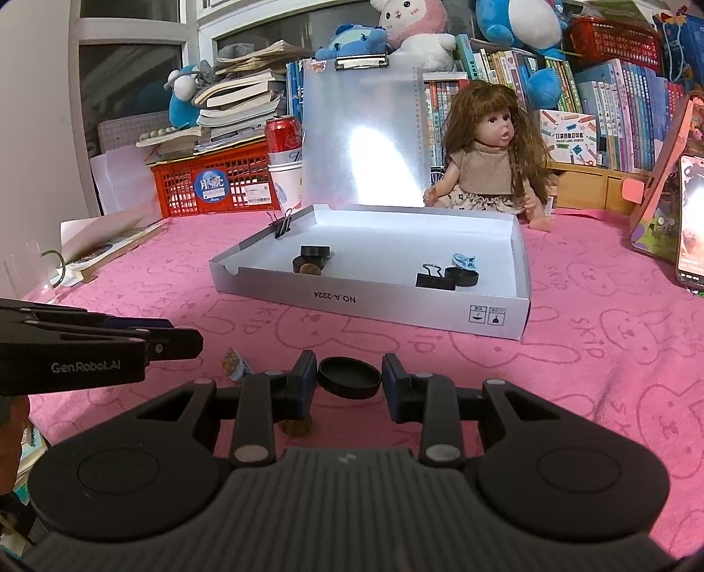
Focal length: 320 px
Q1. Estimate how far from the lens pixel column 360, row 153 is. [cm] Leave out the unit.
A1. 54.6

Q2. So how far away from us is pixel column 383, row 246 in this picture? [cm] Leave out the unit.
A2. 40.1

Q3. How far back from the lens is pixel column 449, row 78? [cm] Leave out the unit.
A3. 49.2

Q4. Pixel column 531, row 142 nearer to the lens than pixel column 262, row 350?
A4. no

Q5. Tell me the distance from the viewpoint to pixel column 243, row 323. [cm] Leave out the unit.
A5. 28.0

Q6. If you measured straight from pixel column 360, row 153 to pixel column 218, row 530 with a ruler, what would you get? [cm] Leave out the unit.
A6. 57.5

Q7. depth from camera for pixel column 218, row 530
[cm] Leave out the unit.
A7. 3.5

